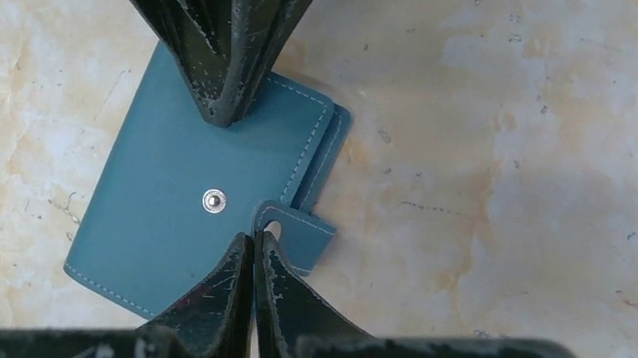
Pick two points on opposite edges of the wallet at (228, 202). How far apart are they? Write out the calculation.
True size ≈ 9.1 cm
Endpoints: (111, 153), (327, 244)
Size in the image = √((327 − 111)² + (244 − 153)²) = 234 px
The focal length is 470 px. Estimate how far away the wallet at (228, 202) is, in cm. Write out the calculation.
Distance = focal length × true size ÷ size in the image = 470 × 9.1 ÷ 234 = 18.3 cm
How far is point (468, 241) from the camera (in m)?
0.18
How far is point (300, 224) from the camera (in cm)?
16.2
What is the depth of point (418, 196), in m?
0.18
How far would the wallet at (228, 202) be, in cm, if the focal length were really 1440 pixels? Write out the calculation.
Distance = focal length × true size ÷ size in the image = 1440 × 9.1 ÷ 234 = 56.0 cm
